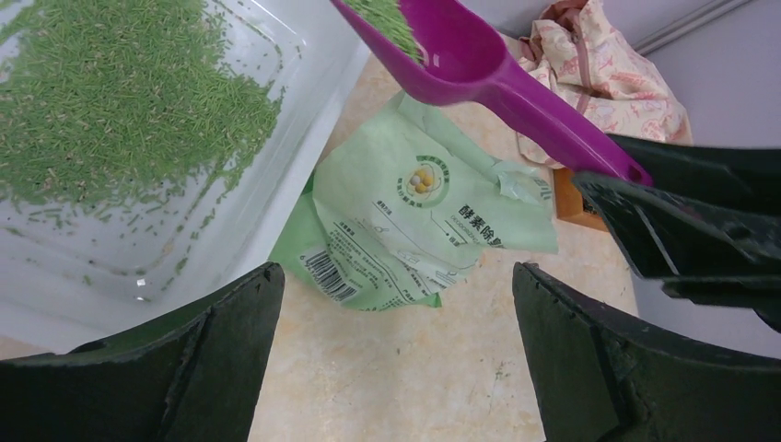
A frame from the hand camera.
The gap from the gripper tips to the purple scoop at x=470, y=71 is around 0.132 metres.
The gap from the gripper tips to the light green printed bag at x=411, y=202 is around 0.202 metres.
